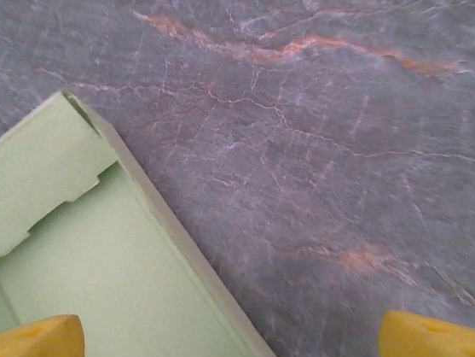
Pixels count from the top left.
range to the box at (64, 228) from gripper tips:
12.4 cm
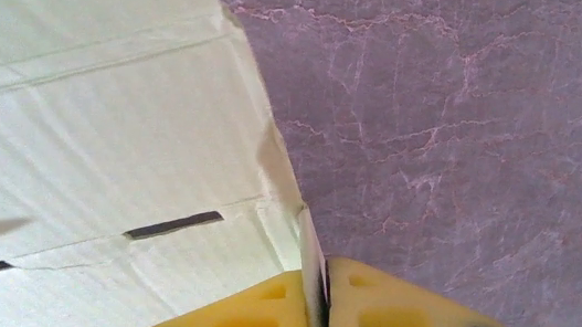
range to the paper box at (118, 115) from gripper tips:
7.9 cm
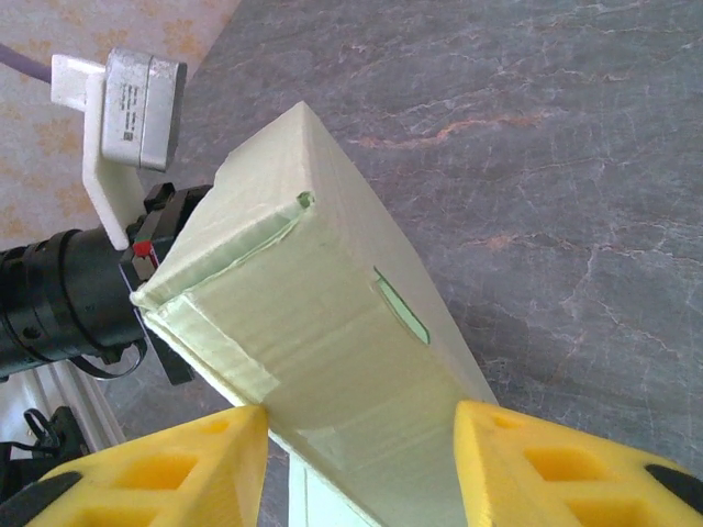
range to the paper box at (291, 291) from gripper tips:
3.5 cm
